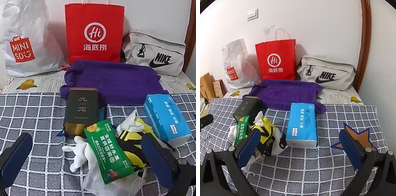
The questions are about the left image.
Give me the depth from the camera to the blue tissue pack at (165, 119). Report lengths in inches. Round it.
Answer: Close to 12 in.
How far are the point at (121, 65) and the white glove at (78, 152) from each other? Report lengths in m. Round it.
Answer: About 0.42 m.
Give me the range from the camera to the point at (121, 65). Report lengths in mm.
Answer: Somewhere near 537 mm.
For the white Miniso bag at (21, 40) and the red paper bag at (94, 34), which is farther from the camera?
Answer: The red paper bag, by depth.
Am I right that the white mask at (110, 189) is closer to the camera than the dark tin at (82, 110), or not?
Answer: yes
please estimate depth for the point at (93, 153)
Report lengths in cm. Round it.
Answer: It's roughly 23 cm from the lens.
